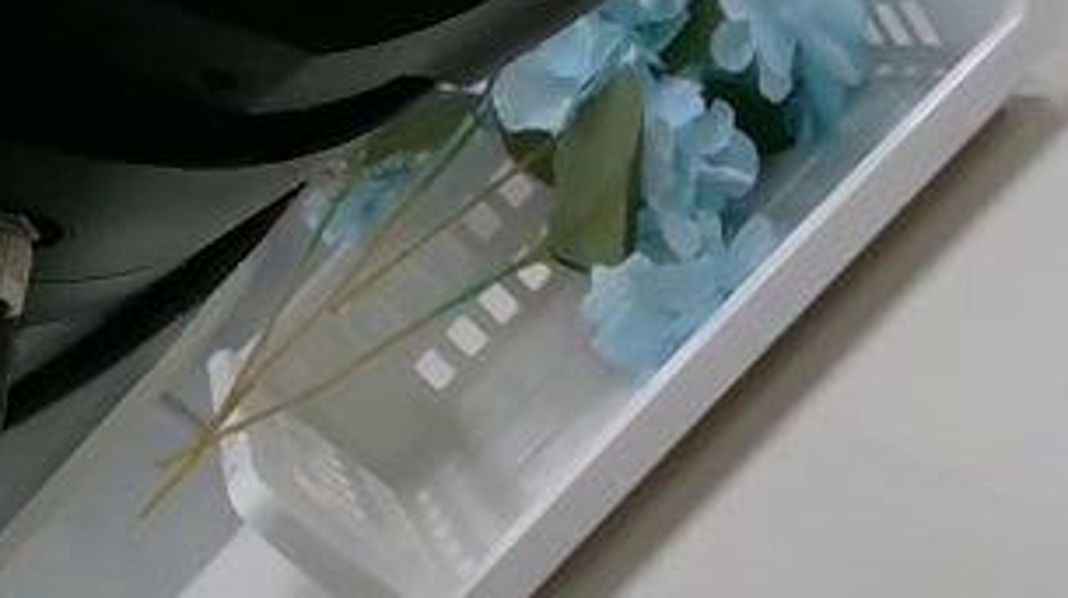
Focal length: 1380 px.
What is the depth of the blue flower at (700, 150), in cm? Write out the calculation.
Actual span ≈ 6.7 cm
Edge pixels: (700, 89), (700, 250)
Span in the image = 250 - 89 = 161 px
Depth = focal length × actual span / span in the image = 1380 × 6.7 / 161 = 57.4 cm
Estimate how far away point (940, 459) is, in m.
0.431
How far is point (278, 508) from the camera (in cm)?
50.9
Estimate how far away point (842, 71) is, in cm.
58.3
